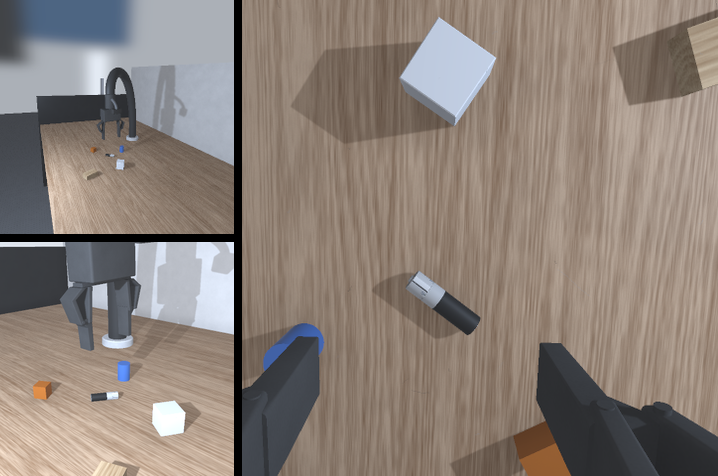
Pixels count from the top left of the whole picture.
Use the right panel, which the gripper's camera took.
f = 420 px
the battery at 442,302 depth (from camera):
262 mm
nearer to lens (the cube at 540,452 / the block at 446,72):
The block
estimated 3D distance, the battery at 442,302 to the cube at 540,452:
110 mm
